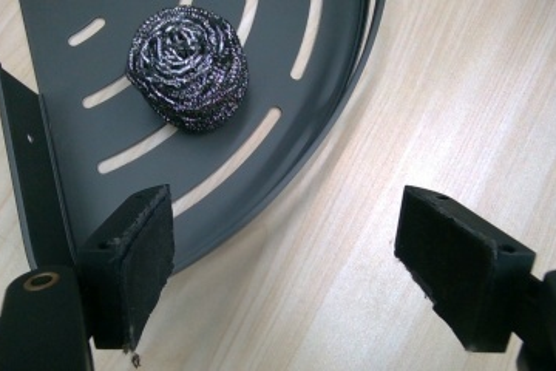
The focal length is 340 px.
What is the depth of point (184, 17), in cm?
16.3
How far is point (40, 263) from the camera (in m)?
0.147
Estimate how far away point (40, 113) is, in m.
0.191
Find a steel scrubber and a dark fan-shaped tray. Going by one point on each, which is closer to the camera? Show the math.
Steel scrubber: pixel (187, 65), depth ≈ 15.7 cm
Dark fan-shaped tray: pixel (121, 116), depth ≈ 19.5 cm
Depths: 15.7 < 19.5
Closer: steel scrubber
